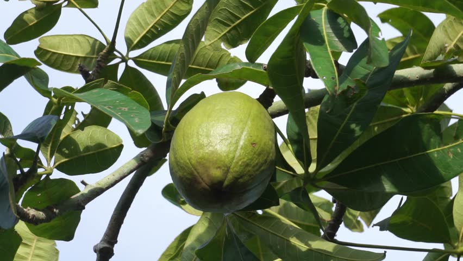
how wide the green fruit located at (x=223, y=153) is?
around 0.094 metres
Estimate the camera's range to the green fruit located at (x=223, y=153).
around 0.734 metres
How much length does the green leaf located at (x=354, y=103) have?
around 0.145 metres
How distant is the sunlit leaf located at (x=113, y=106) from the green fruit located at (x=223, y=153)?
around 0.117 metres
